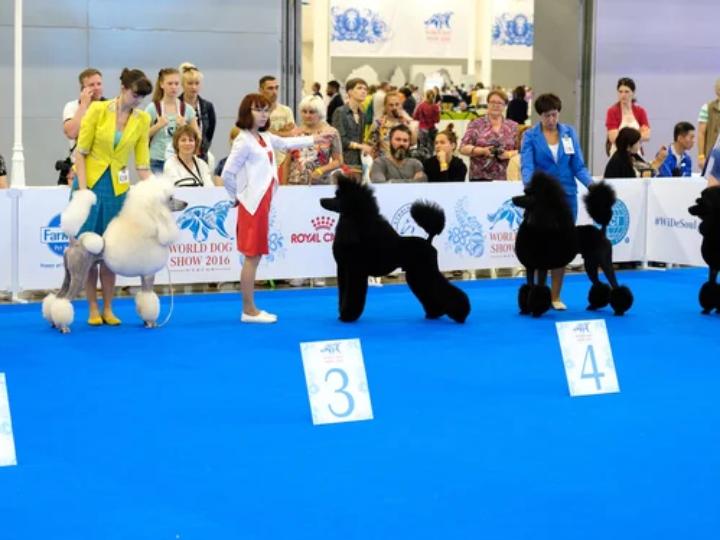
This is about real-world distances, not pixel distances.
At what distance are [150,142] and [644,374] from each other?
4.43 meters

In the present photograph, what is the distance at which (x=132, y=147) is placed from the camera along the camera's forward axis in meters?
7.52

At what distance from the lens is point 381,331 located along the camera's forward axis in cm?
769

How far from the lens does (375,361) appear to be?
21.7ft

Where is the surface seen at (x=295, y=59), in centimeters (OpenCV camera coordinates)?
(-69, -224, 1338)

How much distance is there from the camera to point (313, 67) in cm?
2602

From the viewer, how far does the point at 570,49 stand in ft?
49.2

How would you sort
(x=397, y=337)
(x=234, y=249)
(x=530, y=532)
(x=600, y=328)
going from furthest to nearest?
(x=234, y=249) → (x=397, y=337) → (x=600, y=328) → (x=530, y=532)

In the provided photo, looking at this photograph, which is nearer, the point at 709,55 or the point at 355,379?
the point at 355,379

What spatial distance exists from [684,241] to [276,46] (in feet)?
16.4

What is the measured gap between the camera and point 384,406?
5474 millimetres

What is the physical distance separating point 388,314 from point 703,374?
8.53 ft

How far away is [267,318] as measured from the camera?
8028mm

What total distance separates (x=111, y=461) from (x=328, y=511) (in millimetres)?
1009

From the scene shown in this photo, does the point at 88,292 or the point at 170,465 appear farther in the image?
the point at 88,292

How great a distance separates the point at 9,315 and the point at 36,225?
2.52ft

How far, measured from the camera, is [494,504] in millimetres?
3977

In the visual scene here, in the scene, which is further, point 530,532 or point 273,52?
point 273,52

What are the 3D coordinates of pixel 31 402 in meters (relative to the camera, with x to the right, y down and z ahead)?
(-1.45, 0.58, 5.55)

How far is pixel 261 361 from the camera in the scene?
6.66m

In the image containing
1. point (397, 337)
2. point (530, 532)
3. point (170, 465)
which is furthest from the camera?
point (397, 337)

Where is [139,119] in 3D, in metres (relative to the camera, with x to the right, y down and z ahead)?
(-1.31, -0.90, 7.47)

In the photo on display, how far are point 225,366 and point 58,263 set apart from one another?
2718mm
